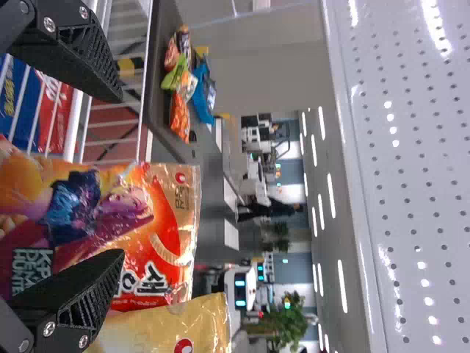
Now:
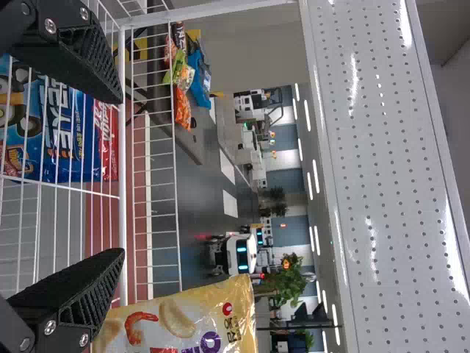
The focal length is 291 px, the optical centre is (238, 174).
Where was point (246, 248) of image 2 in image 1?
[245, 283]
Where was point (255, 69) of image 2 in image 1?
[262, 91]
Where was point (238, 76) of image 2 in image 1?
[245, 98]
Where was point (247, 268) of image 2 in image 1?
[245, 304]
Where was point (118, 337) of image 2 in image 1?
out of view
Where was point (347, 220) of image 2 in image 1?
[381, 221]
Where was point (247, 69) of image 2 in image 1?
[254, 90]
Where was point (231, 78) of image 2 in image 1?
[238, 99]
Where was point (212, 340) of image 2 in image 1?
out of view
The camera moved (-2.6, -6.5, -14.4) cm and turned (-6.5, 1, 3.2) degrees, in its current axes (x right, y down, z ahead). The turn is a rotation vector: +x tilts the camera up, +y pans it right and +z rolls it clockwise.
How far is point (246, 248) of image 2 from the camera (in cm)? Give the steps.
Same point in image 1: (245, 283)
Lens distortion: small
Without the rotation = (245, 283) rotated by (6.5, -1, -3.2) degrees = (245, 246)
Parallax in y = 246 - 248 = -2 px, too small to triangulate
Depth ≈ 422.9 cm
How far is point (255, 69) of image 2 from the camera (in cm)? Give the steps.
Same point in image 1: (262, 91)
Lens distortion: small
Without the rotation = (262, 91) rotated by (6.5, -1, -3.2) degrees = (252, 53)
Parallax in y = 53 - 69 = -16 px
Pixels from centre = 53 - 174 = -121 px
Depth = (focal length * move down - pixels from centre * move ahead) / parallax = (291 * (-6.5) - (-121) * (-14.4)) / (-16) = (-1891.5 - 1742.4) / (-16) = -3633.9 / (-16) = 227.1 cm
